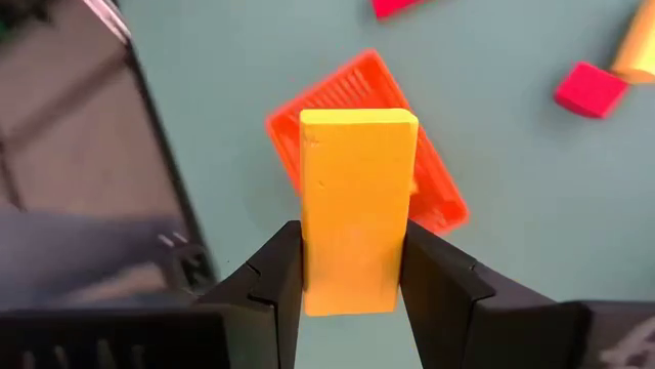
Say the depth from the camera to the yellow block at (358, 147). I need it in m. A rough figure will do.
0.08 m, roughly.
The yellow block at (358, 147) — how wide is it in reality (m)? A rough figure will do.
I'd put it at 0.03 m.
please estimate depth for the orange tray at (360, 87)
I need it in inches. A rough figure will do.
The depth is 12 in.
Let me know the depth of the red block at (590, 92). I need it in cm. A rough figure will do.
It's 25 cm away.
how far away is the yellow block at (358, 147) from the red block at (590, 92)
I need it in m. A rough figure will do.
Best guess: 0.26 m.
